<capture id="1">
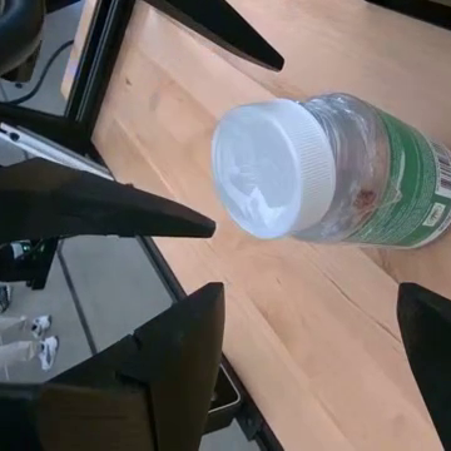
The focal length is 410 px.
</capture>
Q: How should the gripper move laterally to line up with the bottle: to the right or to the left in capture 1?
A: right
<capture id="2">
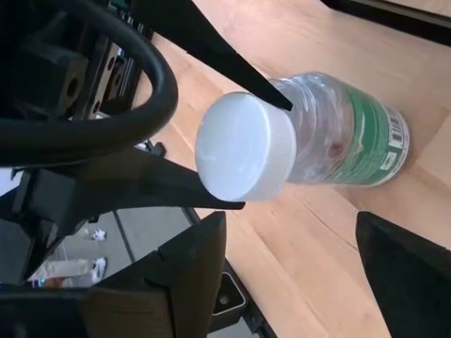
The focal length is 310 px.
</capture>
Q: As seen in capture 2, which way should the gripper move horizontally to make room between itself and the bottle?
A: left
